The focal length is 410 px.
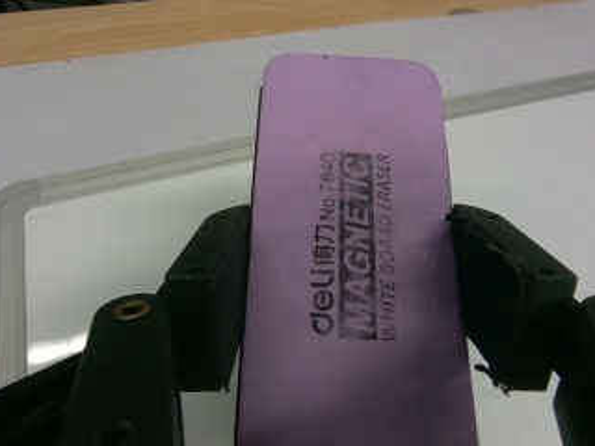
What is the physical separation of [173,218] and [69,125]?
0.101m

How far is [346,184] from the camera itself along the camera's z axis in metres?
0.093

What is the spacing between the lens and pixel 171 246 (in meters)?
0.207

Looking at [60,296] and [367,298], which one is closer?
[367,298]

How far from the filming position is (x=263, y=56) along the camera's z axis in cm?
30.1

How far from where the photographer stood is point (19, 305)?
186 mm

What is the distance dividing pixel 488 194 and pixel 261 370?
20.5cm

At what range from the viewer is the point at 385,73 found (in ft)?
0.342

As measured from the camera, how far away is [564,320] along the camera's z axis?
67 millimetres

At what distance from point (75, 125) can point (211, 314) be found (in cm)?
23.3

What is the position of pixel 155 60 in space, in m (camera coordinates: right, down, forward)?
(-0.101, -0.116, 0.291)

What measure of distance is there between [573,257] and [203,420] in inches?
8.25

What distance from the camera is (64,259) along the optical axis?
0.200 metres

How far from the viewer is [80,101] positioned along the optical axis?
26.5cm

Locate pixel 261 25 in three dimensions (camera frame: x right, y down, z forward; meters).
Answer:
(-0.030, -0.167, 0.341)

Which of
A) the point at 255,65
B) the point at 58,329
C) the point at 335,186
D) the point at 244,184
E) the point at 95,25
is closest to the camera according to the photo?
the point at 335,186

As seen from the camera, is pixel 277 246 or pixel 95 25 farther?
pixel 95 25

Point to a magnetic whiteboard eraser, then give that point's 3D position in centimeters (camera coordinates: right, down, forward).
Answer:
(346, 270), at (1.1, 1.0, 8.6)
